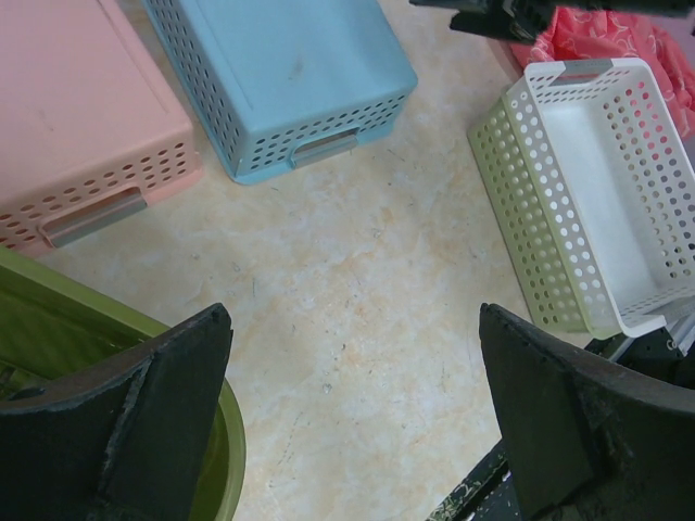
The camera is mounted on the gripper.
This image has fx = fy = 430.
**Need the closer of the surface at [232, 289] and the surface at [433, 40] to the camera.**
the surface at [232, 289]

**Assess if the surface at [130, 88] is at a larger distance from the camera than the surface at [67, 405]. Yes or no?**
yes

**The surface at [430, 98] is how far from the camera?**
21.0 inches

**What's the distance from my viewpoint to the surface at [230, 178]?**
16.6 inches

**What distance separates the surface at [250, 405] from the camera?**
15.1 inches

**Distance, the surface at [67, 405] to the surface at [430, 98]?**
21.2 inches

